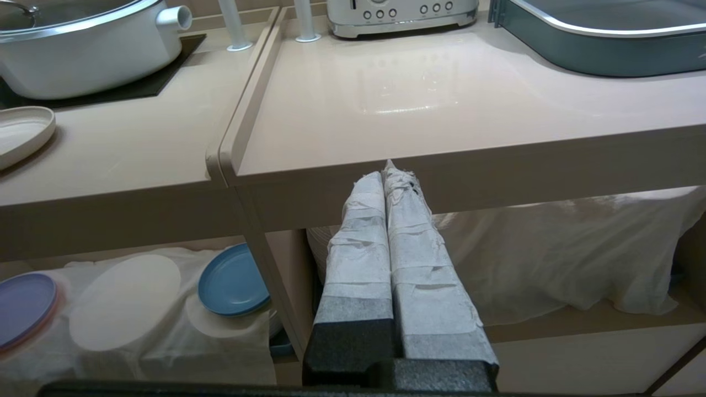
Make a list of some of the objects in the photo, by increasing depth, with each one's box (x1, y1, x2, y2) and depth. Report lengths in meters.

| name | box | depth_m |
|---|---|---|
| gray roasting pan | [489, 0, 706, 77] | 0.449 |
| white plate | [0, 106, 56, 170] | 0.559 |
| white pot | [0, 0, 192, 100] | 0.620 |
| black induction cooktop | [0, 34, 206, 110] | 0.645 |
| white plastic sheet | [307, 186, 706, 325] | 0.682 |
| white plastic sheet | [0, 248, 276, 397] | 0.726 |
| blue plate | [198, 243, 270, 316] | 0.790 |
| white plate | [69, 254, 181, 351] | 0.794 |
| purple plate | [0, 273, 57, 349] | 0.828 |

